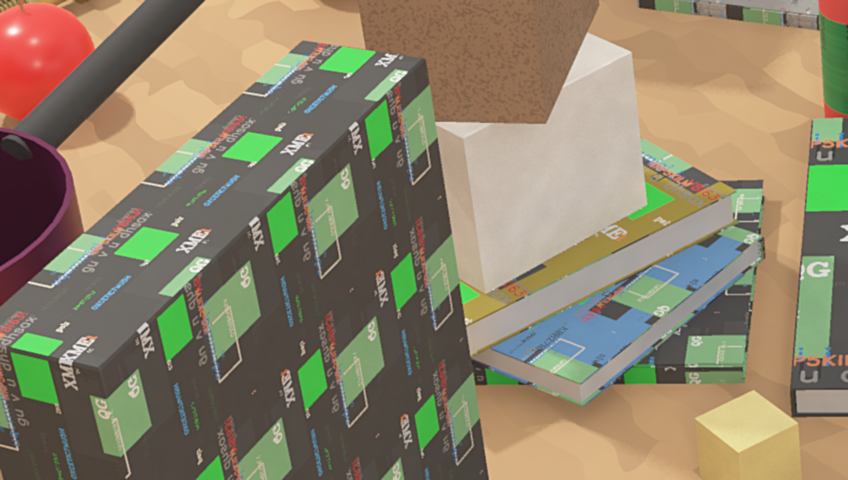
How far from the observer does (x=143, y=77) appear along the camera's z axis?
4.772ft

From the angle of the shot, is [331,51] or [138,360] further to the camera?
[331,51]

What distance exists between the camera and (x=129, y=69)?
125.6 cm

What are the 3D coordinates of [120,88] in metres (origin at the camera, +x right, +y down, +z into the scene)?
(-0.177, -0.088, 1.447)

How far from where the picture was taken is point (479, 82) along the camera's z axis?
1086 mm

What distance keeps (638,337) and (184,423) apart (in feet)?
1.356

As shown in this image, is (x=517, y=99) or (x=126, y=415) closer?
(x=126, y=415)

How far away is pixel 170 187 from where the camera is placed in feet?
2.575

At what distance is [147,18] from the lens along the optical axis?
1266mm

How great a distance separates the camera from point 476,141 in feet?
3.594

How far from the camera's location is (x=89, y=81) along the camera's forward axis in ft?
4.063

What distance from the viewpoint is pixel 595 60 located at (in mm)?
1133

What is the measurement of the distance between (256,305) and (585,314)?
394 millimetres

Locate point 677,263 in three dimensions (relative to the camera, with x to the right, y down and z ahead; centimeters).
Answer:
(11.9, 1.1, 116.8)

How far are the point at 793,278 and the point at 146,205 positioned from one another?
0.488 metres

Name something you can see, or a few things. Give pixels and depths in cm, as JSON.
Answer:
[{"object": "cube", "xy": [748, 441], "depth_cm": 103.4}]

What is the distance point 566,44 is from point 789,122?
0.234 metres

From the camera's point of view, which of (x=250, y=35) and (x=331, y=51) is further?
(x=250, y=35)
